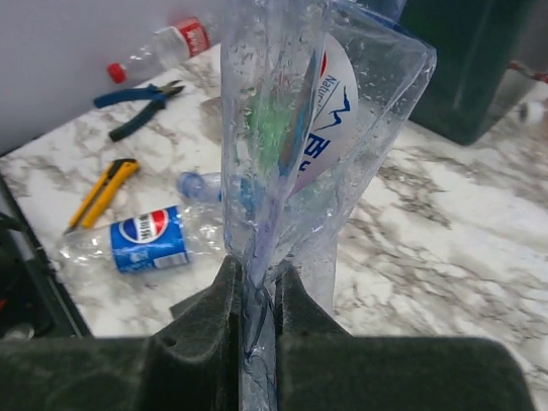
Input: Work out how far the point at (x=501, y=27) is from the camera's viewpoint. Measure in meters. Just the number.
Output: 0.389
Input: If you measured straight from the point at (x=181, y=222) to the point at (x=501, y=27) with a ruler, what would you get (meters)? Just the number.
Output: 0.387
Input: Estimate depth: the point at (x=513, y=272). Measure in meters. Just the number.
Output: 0.410
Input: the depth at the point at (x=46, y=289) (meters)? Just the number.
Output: 0.455
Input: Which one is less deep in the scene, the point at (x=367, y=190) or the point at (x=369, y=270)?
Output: point at (x=369, y=270)
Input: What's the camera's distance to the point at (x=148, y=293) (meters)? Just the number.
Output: 0.445
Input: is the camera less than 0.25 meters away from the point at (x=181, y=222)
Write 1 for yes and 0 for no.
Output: 0
